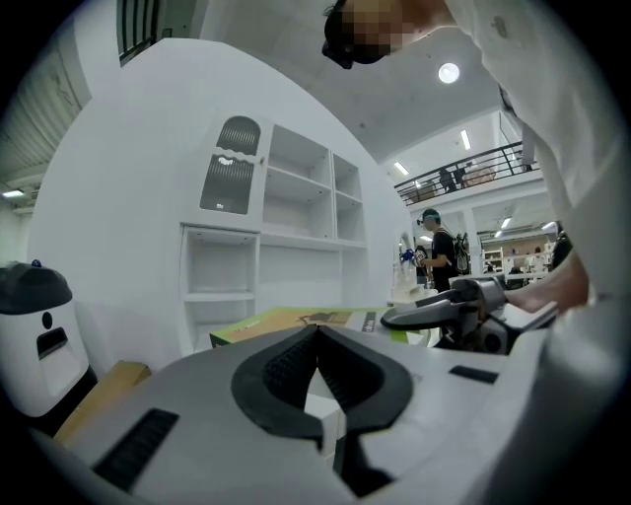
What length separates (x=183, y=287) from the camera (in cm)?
40.0

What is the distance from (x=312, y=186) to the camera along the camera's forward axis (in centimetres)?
80.6

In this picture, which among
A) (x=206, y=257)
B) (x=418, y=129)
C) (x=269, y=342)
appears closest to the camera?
(x=269, y=342)

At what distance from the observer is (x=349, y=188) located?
109.7 centimetres

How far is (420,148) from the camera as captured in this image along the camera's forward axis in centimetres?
373.2

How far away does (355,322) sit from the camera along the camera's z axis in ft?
0.59

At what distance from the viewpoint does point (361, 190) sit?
1023 millimetres

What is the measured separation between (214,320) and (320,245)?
69.3 centimetres

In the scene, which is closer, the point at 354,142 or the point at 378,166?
the point at 354,142

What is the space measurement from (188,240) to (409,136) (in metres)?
5.90

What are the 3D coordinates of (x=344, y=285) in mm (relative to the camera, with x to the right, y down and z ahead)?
(226, 265, 1128)

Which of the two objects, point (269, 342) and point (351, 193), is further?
point (351, 193)

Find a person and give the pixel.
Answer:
(436,252)

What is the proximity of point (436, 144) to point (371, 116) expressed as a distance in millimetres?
2294

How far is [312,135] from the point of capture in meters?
1.14

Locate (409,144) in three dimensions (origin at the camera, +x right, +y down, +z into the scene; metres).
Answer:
(2.983, -3.397, 3.649)

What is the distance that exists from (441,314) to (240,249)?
2.668ft

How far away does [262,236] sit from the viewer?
62.4 cm
